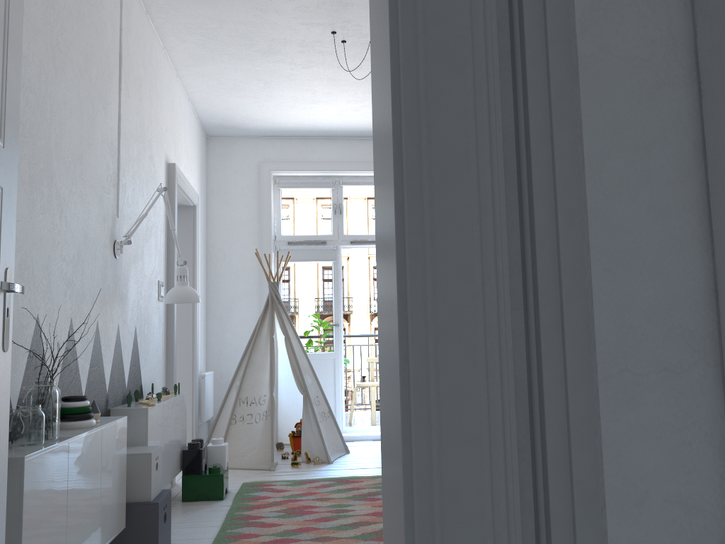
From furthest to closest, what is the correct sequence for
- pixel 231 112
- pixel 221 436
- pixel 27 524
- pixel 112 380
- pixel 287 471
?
pixel 231 112, pixel 221 436, pixel 287 471, pixel 112 380, pixel 27 524

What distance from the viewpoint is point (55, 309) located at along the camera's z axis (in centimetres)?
235

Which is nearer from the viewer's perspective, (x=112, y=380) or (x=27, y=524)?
(x=27, y=524)

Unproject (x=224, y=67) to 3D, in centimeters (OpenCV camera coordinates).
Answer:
(-101, -152, 457)

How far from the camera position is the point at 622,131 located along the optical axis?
0.68 metres

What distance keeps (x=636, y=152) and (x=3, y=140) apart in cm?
147

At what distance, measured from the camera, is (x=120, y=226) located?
318cm

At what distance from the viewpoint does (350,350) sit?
1114 inches

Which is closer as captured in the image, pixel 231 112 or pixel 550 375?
pixel 550 375

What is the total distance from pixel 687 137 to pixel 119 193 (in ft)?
9.68

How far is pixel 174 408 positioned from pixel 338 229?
298cm

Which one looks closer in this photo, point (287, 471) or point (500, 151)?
point (500, 151)

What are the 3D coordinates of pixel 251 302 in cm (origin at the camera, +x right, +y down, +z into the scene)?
(-104, 24, 591)

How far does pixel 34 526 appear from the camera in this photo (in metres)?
1.74

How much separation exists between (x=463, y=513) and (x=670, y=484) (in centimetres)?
22

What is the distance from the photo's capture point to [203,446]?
3840 millimetres

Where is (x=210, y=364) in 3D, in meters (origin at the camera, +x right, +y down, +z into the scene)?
(-1.41, 0.81, 5.82)

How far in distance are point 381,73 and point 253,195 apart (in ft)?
17.6

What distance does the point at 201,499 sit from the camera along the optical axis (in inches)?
146

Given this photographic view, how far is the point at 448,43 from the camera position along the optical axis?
27.0 inches

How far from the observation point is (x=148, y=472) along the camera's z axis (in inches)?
107

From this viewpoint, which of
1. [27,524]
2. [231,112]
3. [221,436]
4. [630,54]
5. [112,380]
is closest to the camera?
[630,54]

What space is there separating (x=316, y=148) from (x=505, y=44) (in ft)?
18.0
